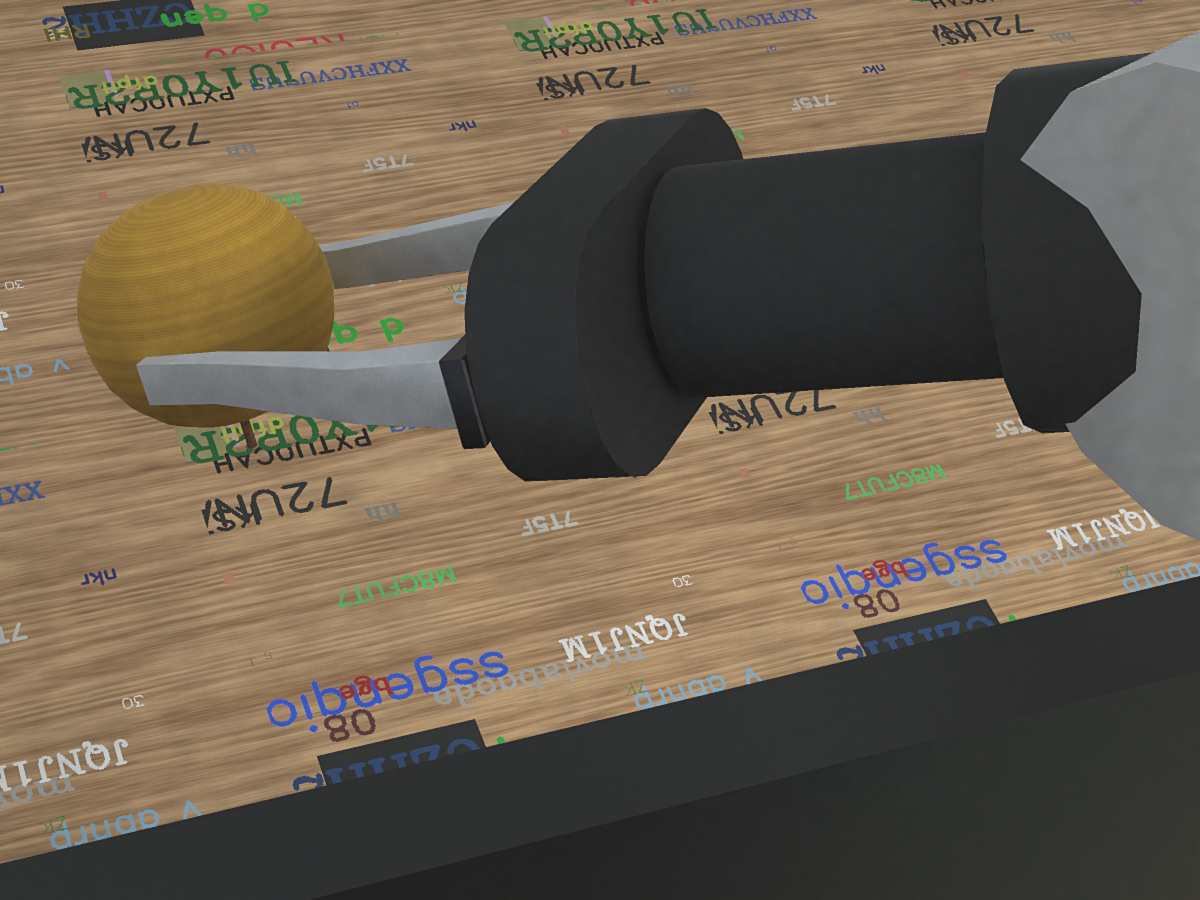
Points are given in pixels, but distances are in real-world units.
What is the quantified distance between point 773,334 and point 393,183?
1.309 m

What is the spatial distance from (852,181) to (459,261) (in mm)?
135

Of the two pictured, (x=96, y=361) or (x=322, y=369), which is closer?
(x=322, y=369)

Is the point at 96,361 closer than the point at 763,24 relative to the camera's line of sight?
Yes

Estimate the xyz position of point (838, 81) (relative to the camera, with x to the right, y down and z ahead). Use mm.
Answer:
(209, -322, 1905)

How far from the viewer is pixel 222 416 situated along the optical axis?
0.528 m

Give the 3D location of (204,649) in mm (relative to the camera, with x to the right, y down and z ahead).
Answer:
(-258, 130, 1421)

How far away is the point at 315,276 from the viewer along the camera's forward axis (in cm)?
52.8

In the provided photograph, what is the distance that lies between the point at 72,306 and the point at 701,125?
1.168 meters

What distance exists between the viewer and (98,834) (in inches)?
52.03

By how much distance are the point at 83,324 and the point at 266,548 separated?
38.04 inches

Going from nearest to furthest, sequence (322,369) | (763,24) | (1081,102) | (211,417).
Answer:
1. (1081,102)
2. (322,369)
3. (211,417)
4. (763,24)

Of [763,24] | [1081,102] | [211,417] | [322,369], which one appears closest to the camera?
[1081,102]

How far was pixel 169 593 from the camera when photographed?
1446 millimetres

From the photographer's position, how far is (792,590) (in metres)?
1.523

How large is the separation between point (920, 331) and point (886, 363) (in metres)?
0.013

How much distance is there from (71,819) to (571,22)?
88.5 cm

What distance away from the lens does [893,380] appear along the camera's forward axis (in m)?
0.464

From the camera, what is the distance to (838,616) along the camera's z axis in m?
1.514

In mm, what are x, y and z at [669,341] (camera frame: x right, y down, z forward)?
(15, -23, 468)

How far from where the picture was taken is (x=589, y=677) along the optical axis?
4.756ft

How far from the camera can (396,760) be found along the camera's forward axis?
1.386m
